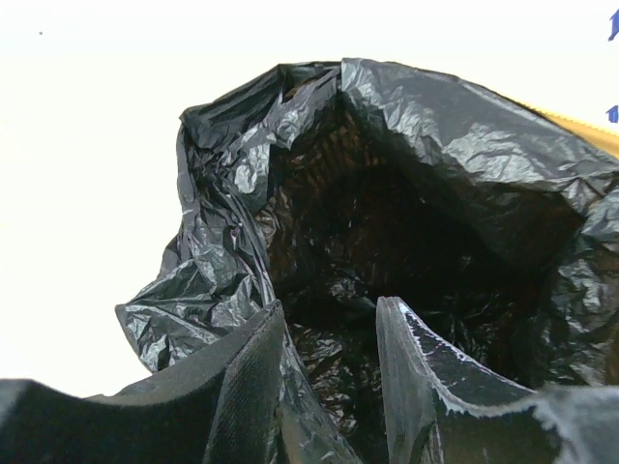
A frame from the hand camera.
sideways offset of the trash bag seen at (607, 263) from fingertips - 0.10 m right
